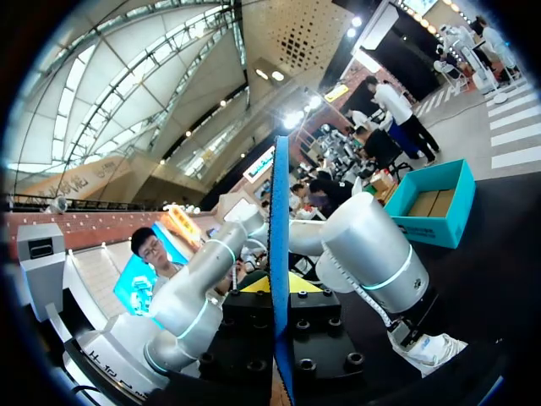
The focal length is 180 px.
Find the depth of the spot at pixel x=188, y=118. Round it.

~4.8 m

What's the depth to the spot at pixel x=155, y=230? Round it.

~1.1 m

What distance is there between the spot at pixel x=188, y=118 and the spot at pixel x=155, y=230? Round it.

~5.3 m

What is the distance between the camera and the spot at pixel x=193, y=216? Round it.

~6.1 m

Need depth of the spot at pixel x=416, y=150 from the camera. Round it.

~2.4 m

